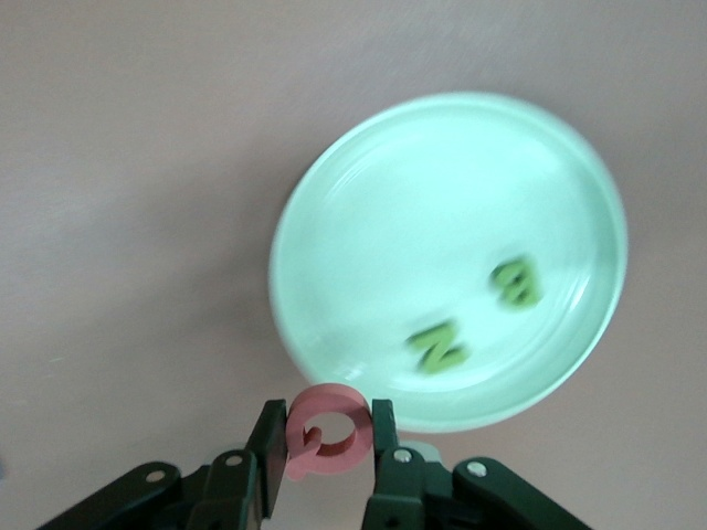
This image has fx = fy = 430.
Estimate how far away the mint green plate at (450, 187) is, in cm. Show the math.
Physical size: about 19.4 cm
Edge pixels: (300, 181), (600, 334)
Size in pixels = sqrt((600 - 300)^2 + (334 - 181)^2) = 337 px
Distance = focal length * physical size / size in pixels = 430 * 19.4 / 337 = 24.8 cm
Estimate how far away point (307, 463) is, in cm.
15.3
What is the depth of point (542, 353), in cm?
27.1
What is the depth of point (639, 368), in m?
0.29
